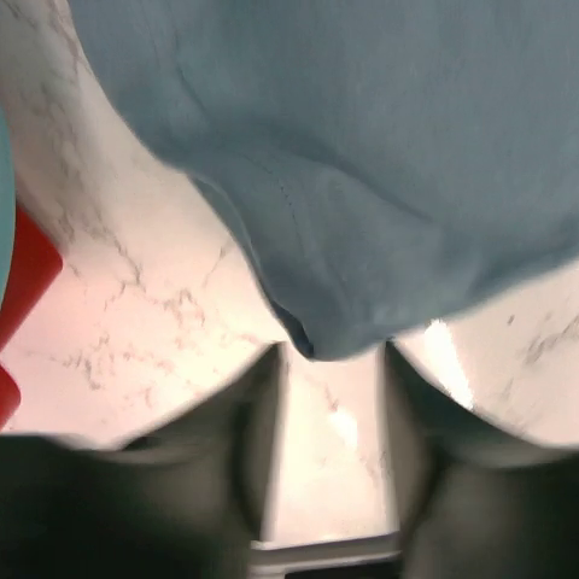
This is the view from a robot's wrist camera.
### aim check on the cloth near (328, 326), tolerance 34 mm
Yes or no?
Yes

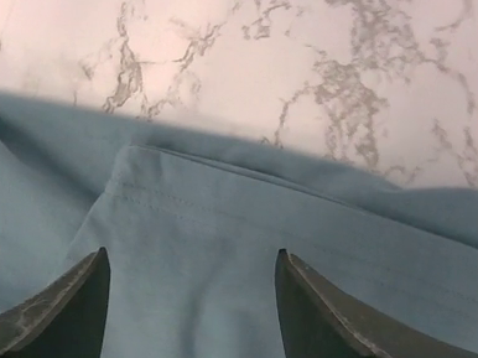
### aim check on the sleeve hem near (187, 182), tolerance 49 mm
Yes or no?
Yes

